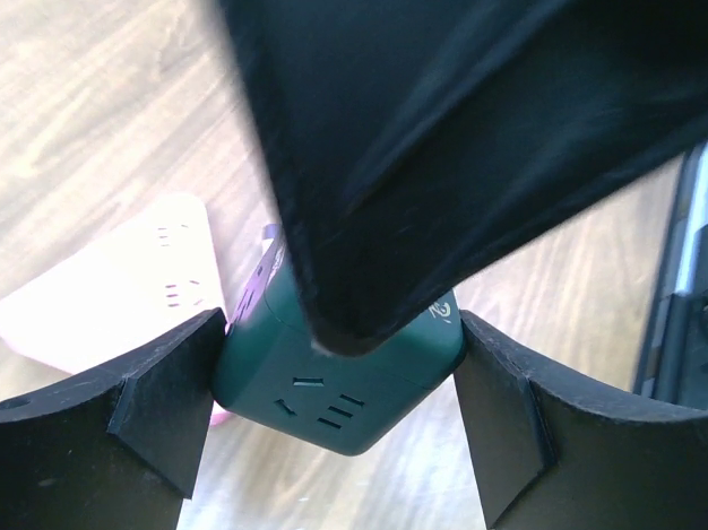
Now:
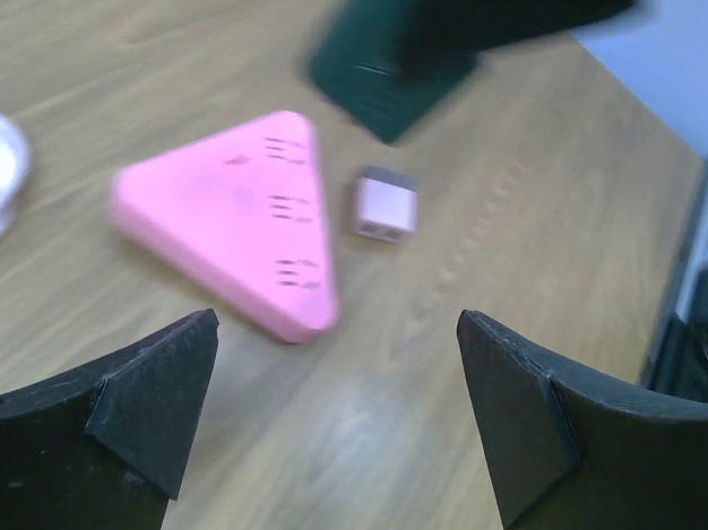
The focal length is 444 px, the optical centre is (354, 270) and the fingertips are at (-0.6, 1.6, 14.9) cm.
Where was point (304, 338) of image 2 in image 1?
[221, 421]
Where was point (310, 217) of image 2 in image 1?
[202, 298]
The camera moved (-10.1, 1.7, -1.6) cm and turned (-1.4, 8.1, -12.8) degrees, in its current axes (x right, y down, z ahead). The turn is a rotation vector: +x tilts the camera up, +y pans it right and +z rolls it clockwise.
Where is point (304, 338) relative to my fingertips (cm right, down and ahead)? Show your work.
In image 1: (221, 421)
Lens distortion: small
With the camera's turn undone = (221, 421) rotated by (1.4, -8.1, 12.8) degrees = (119, 376)
Disparity in x = 119 - 304 = -185 px
Pixels from centre = 119 - 354 = -235 px
Depth = (focal length * move right - pixels from centre * move ahead) / disparity = (444 * (-10.1) - (-235) * (-1.6)) / (-185) = (-4484.4 - 376) / (-185) = -4860.4 / (-185) = 26.3 cm
Right of the camera = (x - centre x) * depth / focal length = (304 - 354) * 26.3 / 444 = -3.0 cm
Down from the camera = (y - centre y) * depth / focal length = (338 - 270) * 26.3 / 444 = 4.0 cm
From the fingertips = (right, down, depth) - fingertips = (-3.0, 4.0, 26.3) - (-0.6, 1.6, 14.9) = (-2.4, 2.4, 11.4) cm
Between the fingers? no
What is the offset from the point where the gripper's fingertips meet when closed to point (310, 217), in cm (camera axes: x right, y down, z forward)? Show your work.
In image 1: (202, 298)
Lens distortion: small
With the camera's turn undone = (202, 298) rotated by (1.4, -8.1, 12.8) degrees = (127, 245)
Disparity in x = 127 - 310 = -183 px
Pixels from centre = 127 - 354 = -227 px
Depth = (focal length * move right - pixels from centre * move ahead) / disparity = (444 * (-10.1) - (-227) * (-1.6)) / (-183) = (-4484.4 - 363.2) / (-183) = -4847.6 / (-183) = 26.5 cm
Right of the camera = (x - centre x) * depth / focal length = (310 - 354) * 26.5 / 444 = -2.6 cm
Down from the camera = (y - centre y) * depth / focal length = (217 - 270) * 26.5 / 444 = -3.2 cm
From the fingertips = (right, down, depth) - fingertips = (-2.6, -3.2, 26.5) - (-0.6, 1.6, 14.9) = (-2.0, -4.8, 11.6) cm
Between the fingers? no
